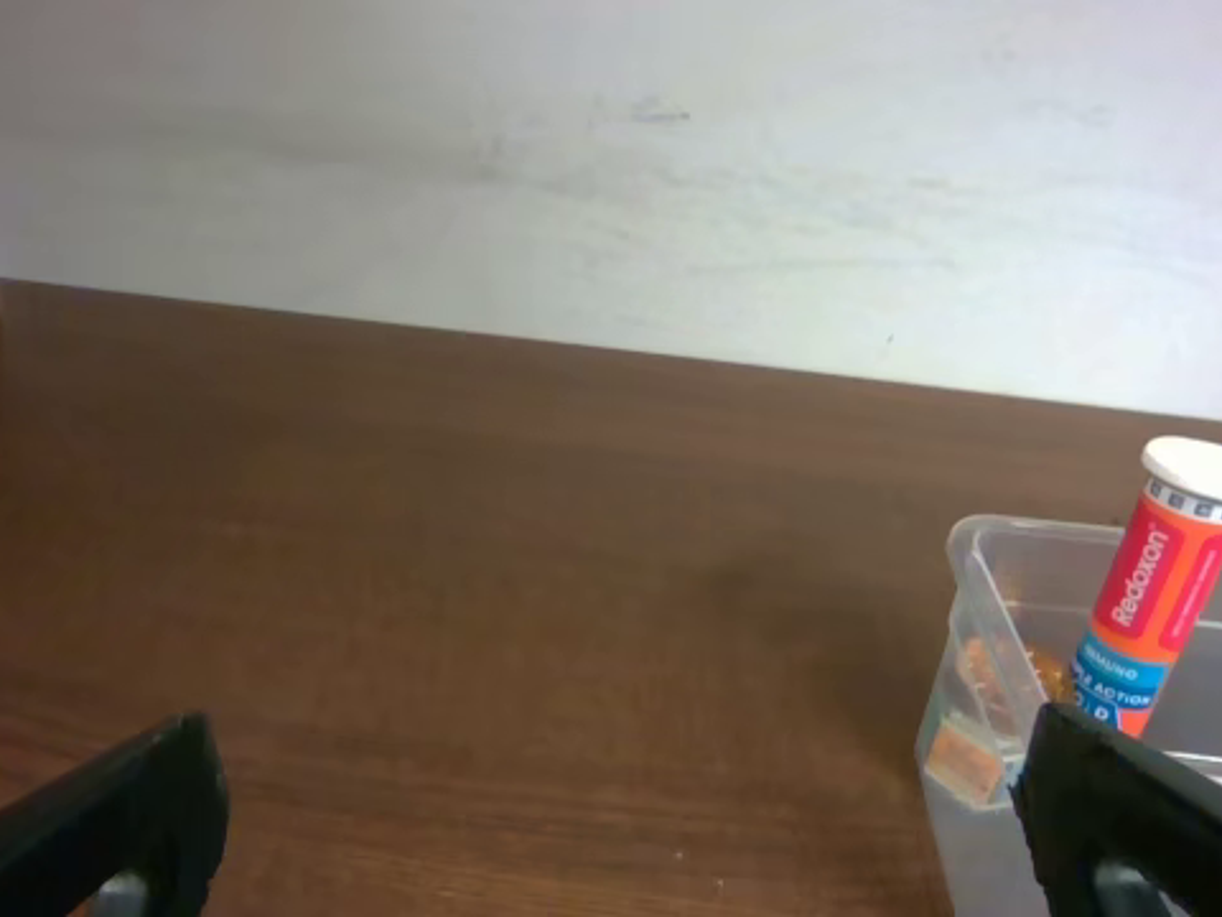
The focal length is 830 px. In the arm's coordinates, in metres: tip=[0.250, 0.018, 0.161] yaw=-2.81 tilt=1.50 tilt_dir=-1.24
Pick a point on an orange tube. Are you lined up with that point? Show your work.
Orange tube: pixel (1162, 592)
Going straight down, the gripper lands: below the picture
Offset right in the picture ≈ 0.174 m
Offset up in the picture ≈ 0.137 m
Picture right, in the arm's axes = (cos(yaw), sin(yaw)) = (cos(-2.81), sin(-2.81)) = (-0.946, -0.326)
Picture up, in the arm's axes = (-sin(yaw), cos(yaw)) = (0.326, -0.946)
Move = offset right × picture right + offset up × picture up = 0.174 × (-0.946, -0.326) + 0.137 × (0.326, -0.946) = (-0.120, -0.186) m
New position = tip + move = (0.250, 0.018) + (-0.120, -0.186) = (0.130, -0.168) m
Distance to move = √((-0.120)² + (-0.186)²) = 0.221 m
Lined up (within 0.02 m)? 0.221 ≥ 0.02, so no
